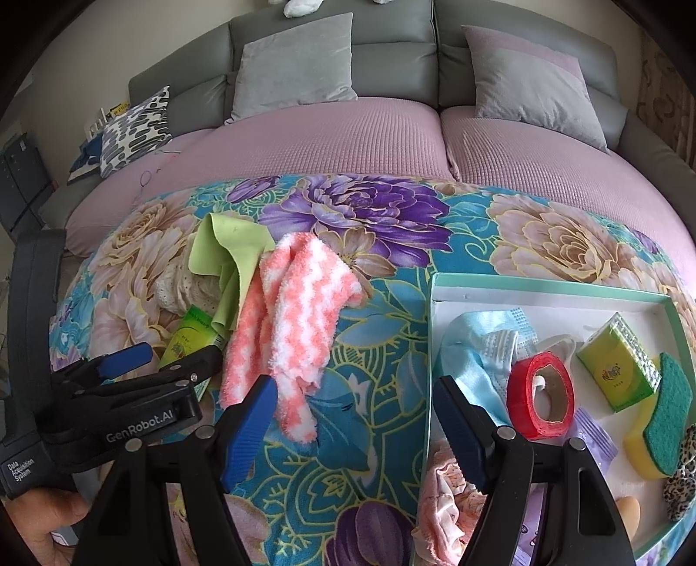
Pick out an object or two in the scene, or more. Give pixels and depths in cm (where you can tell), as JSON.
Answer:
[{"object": "light blue cloth", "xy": [470, 353], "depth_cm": 12.1}, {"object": "sponge", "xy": [661, 418]}, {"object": "red tape roll", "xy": [540, 396], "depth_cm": 13.7}, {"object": "pink-and-white fluffy towel", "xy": [296, 314], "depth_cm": 15.3}, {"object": "mint-rimmed white tray", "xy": [544, 290], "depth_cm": 16.3}]

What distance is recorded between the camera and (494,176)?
0.329m

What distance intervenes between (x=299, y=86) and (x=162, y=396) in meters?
0.786

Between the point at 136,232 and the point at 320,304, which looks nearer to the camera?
the point at 320,304

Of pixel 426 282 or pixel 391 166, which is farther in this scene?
pixel 391 166

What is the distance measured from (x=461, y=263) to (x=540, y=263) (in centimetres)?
8.3

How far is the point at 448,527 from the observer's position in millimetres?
73

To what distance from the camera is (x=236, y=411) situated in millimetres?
82

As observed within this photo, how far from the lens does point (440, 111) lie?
0.644 m

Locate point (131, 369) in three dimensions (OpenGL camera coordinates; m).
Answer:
(-0.186, -0.052, -0.163)

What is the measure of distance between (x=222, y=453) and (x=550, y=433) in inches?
6.29

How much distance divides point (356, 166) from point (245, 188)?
16.1cm

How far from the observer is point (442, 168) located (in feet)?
1.193

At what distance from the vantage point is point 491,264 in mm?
209

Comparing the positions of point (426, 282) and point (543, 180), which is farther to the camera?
point (543, 180)

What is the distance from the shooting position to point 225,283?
0.171 meters

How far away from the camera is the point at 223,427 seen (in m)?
0.073

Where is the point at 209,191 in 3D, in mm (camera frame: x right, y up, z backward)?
(-223, 180, -344)
